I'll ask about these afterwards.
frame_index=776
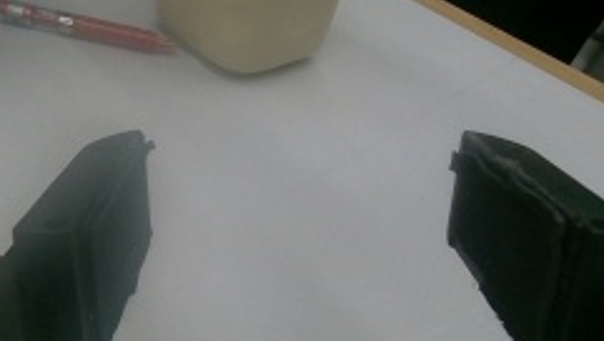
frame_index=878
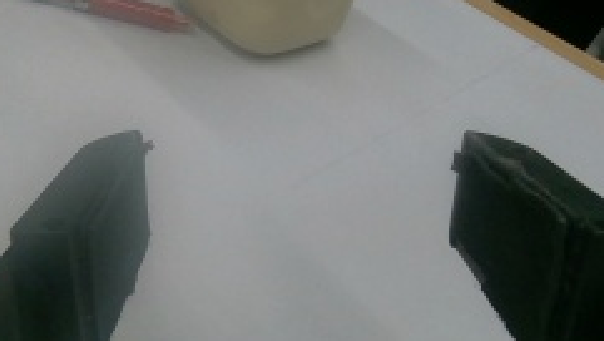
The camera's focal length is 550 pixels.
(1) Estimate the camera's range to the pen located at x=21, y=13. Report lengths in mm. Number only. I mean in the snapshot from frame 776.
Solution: 264
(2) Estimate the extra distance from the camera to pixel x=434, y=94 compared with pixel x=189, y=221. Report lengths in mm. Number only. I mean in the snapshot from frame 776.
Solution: 136
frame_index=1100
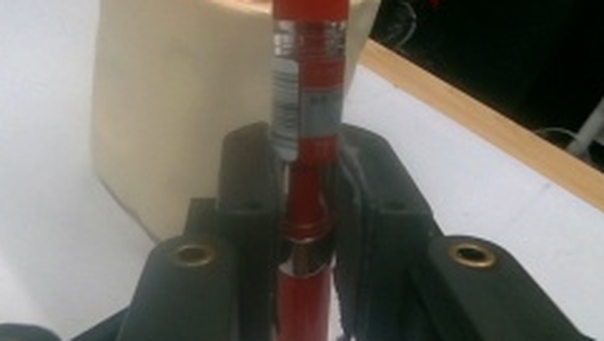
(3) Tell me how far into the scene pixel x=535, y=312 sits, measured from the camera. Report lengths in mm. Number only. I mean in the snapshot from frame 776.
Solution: 81
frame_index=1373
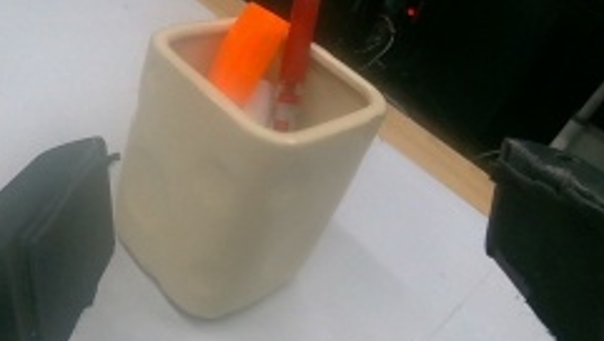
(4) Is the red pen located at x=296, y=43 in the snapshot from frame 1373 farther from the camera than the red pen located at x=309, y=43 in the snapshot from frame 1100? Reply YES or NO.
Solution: YES
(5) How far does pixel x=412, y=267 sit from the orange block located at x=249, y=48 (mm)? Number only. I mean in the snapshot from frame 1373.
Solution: 171
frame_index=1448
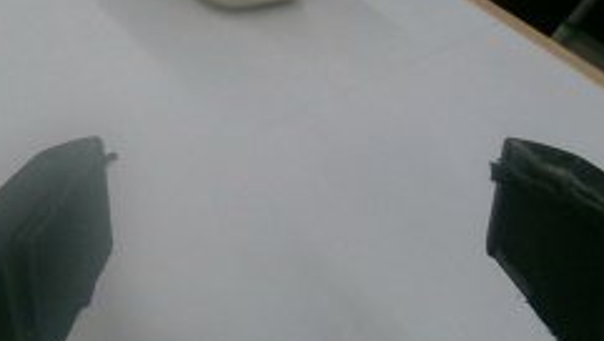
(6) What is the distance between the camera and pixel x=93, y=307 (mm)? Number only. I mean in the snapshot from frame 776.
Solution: 74
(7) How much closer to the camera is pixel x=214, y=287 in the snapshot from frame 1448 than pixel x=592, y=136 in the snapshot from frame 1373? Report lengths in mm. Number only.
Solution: 1359
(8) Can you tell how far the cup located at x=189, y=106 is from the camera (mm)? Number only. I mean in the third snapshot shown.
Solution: 170
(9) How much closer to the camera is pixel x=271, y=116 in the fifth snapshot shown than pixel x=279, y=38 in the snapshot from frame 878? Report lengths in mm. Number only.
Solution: 46
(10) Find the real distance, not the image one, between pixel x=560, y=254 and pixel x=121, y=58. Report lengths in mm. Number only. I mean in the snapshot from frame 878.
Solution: 218
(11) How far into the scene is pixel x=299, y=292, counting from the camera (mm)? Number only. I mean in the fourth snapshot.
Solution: 280
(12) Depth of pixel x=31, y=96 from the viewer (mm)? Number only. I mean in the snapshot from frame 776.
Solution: 229
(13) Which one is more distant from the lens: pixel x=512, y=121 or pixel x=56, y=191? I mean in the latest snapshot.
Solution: pixel x=512, y=121
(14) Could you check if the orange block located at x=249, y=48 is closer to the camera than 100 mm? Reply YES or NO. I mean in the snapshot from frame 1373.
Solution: NO
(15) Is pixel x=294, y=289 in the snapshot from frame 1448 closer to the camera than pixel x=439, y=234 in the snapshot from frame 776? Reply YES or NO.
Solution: YES
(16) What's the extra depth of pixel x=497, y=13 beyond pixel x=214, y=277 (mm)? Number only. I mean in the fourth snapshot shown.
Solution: 1415
